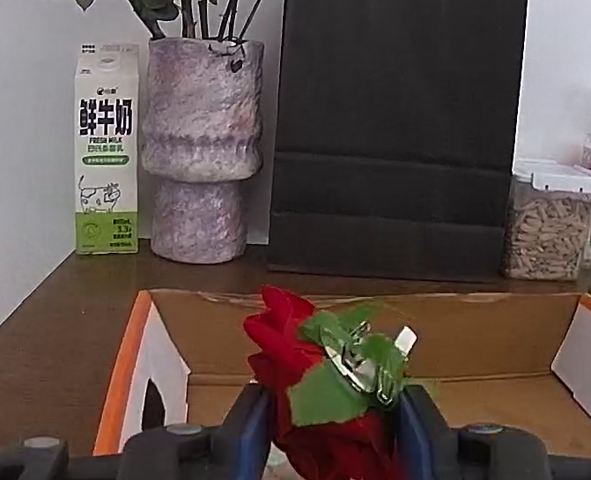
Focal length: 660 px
**Question:** Please identify which of the black paper bag at <399, 126> and the open cardboard box at <496, 372> is nearest the camera.
**Answer:** The open cardboard box is closer to the camera.

**Question:** Please identify which of pixel <430, 436> and the milk carton at <106, 152> is nearest the camera.
**Answer:** Pixel <430, 436> is closer to the camera.

**Question:** Please identify which of pixel <179, 266> and pixel <459, 439> is nearest the camera.
**Answer:** Pixel <459, 439> is closer to the camera.

**Question:** Is pixel <405, 204> less than 200 centimeters away from where the picture was taken?
**Answer:** Yes

